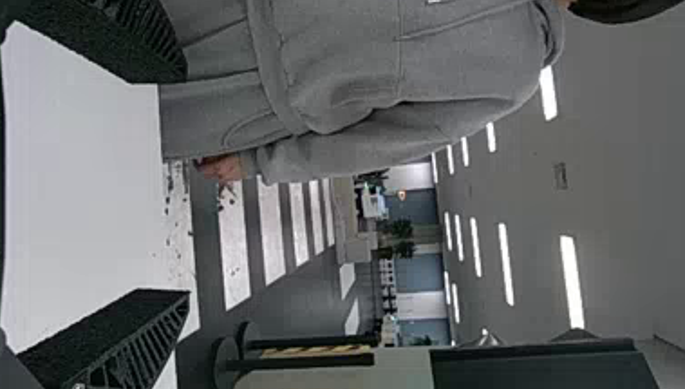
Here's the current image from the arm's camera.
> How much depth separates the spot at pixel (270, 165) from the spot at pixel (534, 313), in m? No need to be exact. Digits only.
4.2
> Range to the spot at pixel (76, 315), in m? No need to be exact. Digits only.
0.4
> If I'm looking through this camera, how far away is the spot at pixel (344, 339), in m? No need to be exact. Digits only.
2.5
